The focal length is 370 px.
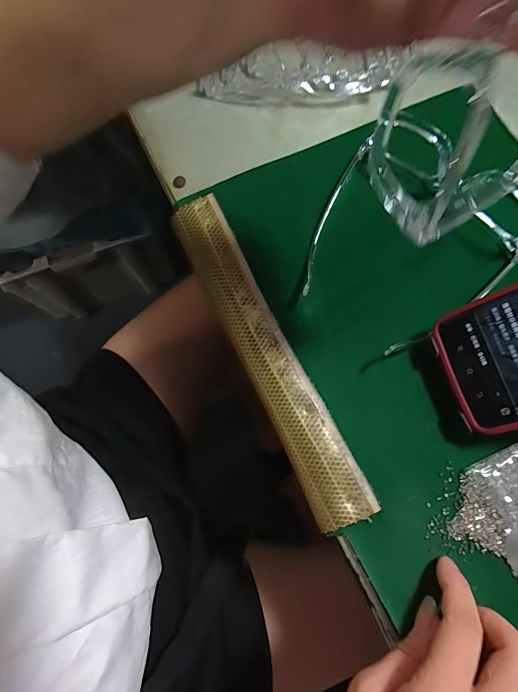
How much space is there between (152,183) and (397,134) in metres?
0.51

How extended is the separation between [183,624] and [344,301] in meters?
0.32

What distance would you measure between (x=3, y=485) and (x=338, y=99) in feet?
1.21

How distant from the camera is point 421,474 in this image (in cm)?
24.2

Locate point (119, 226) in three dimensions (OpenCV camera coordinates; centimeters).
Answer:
(-27.2, -23.0, 75.1)

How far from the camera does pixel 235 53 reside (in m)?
0.15

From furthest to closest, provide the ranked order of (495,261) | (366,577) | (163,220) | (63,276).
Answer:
(63,276), (163,220), (495,261), (366,577)

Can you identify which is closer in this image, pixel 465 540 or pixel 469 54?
pixel 465 540

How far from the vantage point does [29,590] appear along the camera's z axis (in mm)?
159

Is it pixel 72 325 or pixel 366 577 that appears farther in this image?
pixel 72 325

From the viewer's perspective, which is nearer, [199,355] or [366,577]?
[366,577]

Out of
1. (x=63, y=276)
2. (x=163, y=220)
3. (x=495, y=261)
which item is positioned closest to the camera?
(x=495, y=261)

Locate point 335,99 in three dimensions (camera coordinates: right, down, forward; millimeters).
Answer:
(66, -211, 331)

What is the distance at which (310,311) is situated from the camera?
0.27 meters

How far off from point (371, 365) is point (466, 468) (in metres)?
0.09

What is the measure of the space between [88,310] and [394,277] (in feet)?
3.18

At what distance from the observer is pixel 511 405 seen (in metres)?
0.22

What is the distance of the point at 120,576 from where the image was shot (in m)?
0.21

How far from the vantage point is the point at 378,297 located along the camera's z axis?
28.0 cm

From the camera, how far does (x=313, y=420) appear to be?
0.25 meters

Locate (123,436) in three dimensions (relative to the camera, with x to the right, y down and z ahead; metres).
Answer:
(-0.159, 0.107, 0.440)

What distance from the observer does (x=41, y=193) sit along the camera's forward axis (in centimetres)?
67.4

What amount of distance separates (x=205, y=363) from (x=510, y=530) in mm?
402
